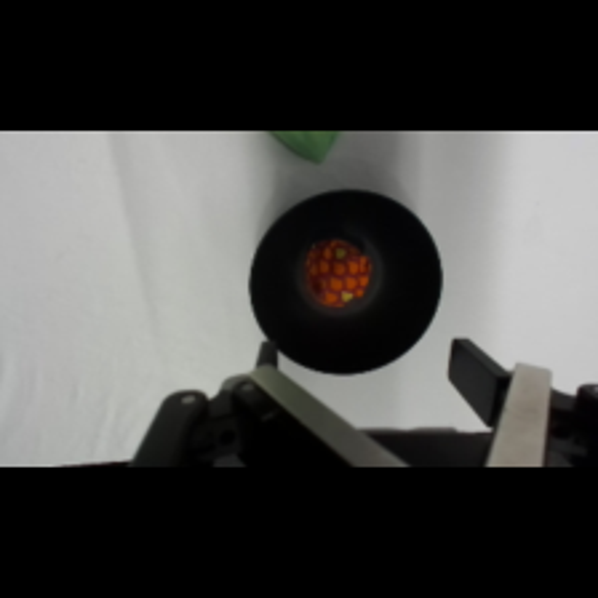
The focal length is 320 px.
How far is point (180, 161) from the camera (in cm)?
32.1
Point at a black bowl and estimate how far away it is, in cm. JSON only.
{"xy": [399, 303], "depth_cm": 34.2}
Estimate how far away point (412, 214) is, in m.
0.28
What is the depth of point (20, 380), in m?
0.39
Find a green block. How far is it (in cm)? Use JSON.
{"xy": [313, 145], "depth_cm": 29.6}
